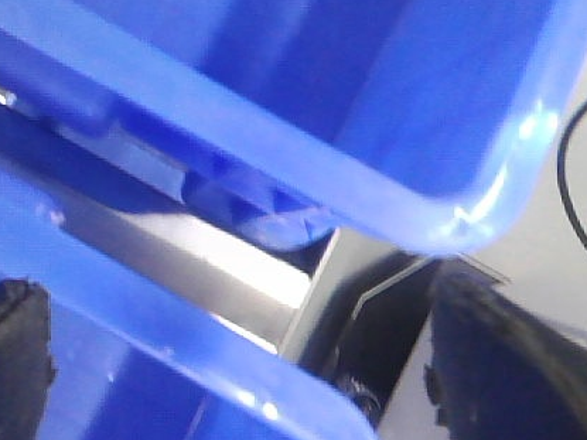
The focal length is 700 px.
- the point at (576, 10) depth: 8 inches
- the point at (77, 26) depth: 7 inches
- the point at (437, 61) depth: 11 inches
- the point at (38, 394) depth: 4 inches
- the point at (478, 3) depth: 11 inches
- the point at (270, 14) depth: 14 inches
